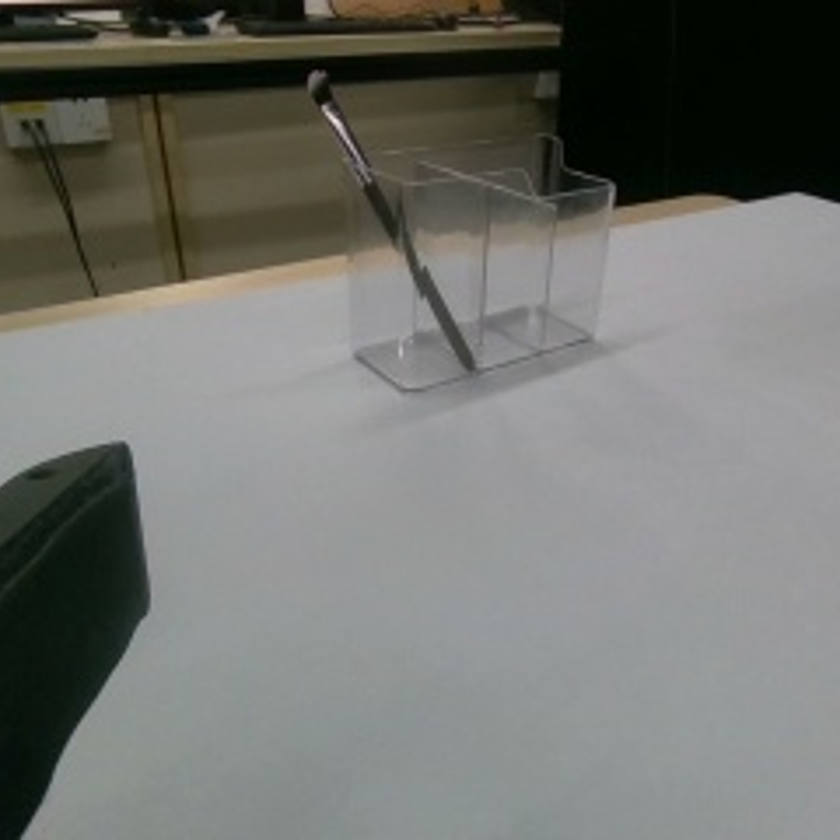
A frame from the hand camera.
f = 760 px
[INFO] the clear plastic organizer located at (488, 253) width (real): 13.2 centimetres.
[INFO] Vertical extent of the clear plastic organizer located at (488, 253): 9.7 centimetres.
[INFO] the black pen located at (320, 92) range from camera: 34.0 centimetres.
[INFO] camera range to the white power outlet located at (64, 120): 128.2 centimetres.
